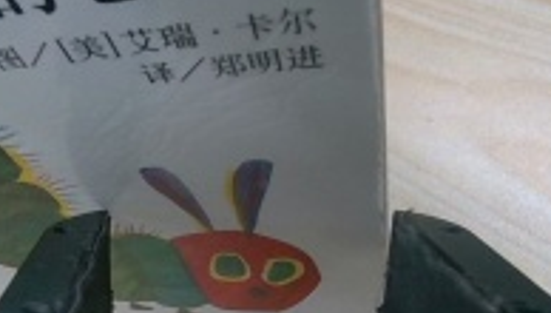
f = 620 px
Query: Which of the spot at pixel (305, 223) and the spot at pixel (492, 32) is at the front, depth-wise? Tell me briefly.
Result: The spot at pixel (305, 223) is closer to the camera.
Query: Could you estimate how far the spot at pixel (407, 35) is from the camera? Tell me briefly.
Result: Maybe 0.193 m.
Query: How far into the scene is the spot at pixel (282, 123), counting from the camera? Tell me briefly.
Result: I'd estimate 0.077 m.
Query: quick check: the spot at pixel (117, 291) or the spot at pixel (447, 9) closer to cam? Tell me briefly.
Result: the spot at pixel (117, 291)
